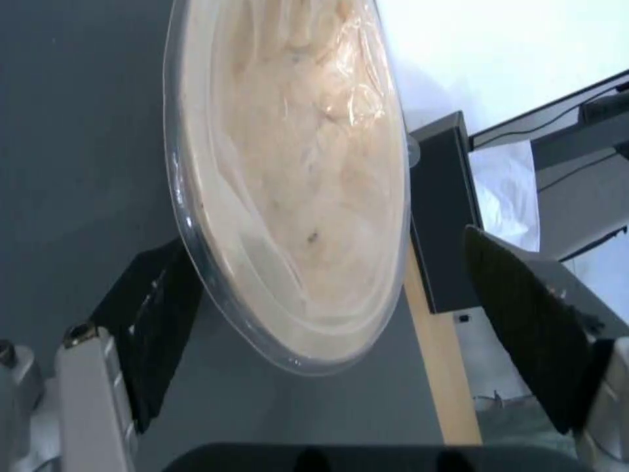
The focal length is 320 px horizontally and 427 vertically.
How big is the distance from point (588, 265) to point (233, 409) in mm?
2627

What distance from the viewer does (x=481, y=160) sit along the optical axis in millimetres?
426

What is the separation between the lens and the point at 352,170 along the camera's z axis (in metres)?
0.207

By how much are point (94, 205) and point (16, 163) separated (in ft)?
0.076

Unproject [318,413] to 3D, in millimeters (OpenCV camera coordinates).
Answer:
(4, 86, 205)

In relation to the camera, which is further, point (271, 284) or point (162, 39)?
point (162, 39)

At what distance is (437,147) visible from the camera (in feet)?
1.287

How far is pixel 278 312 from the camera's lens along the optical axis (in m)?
0.097

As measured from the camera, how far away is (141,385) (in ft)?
0.257

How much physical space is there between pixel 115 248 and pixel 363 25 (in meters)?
0.179

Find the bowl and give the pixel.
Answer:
(295, 170)

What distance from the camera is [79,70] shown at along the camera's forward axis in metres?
0.119

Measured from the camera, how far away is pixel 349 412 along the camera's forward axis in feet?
0.776

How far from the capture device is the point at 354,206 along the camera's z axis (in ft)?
0.628

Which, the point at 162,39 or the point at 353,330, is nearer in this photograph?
the point at 353,330

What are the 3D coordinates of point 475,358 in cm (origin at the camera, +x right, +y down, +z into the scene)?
(136.7, 76.1, 263.3)

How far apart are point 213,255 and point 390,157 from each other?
161 millimetres

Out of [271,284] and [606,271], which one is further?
[606,271]
